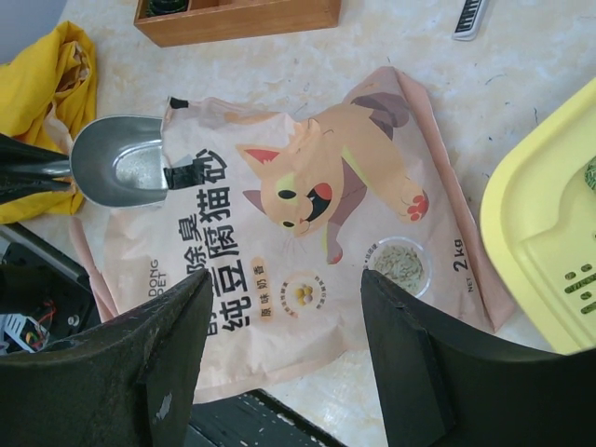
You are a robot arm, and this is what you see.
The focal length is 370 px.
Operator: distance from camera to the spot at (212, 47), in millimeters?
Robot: The spot at (212, 47) sits about 469 millimeters away.
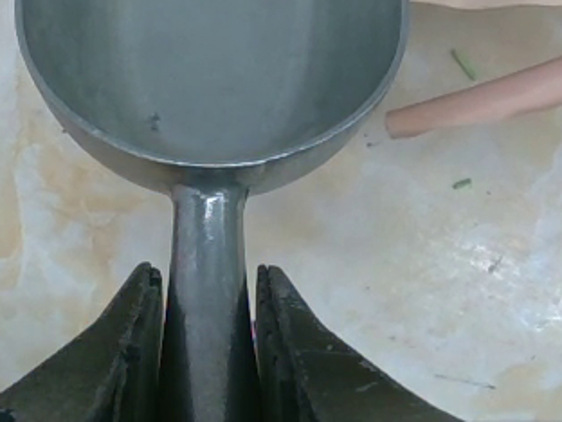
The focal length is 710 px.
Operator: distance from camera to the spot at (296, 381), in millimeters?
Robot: The spot at (296, 381) sits about 91 millimeters away.
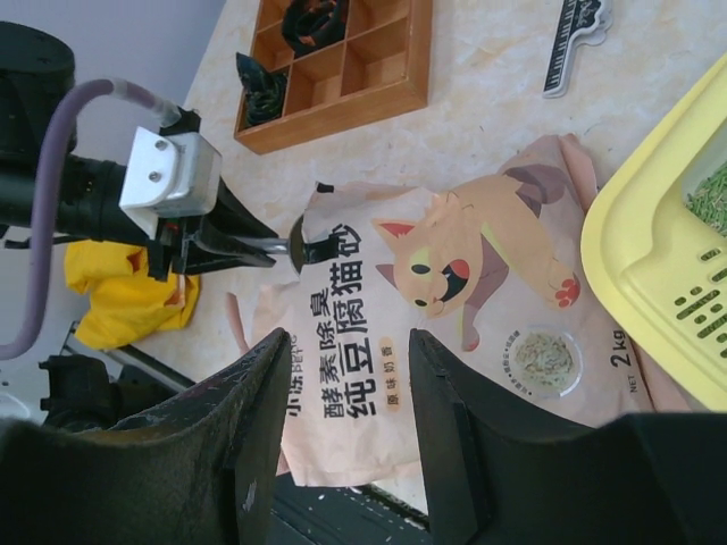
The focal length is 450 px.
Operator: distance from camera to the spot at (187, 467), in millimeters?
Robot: The spot at (187, 467) sits about 55 millimeters away.
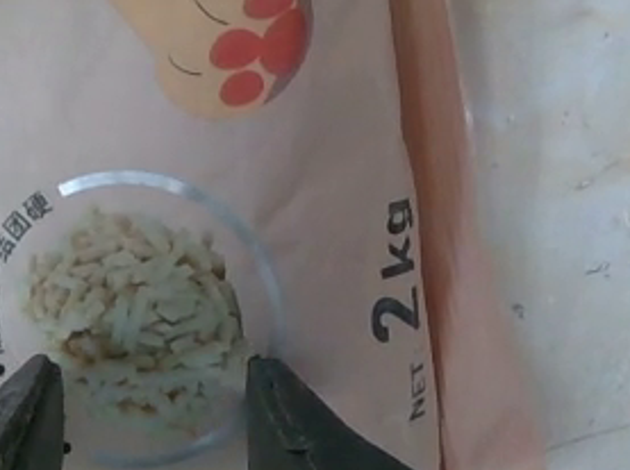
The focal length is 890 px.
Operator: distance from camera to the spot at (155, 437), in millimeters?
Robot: The spot at (155, 437) sits about 154 millimeters away.
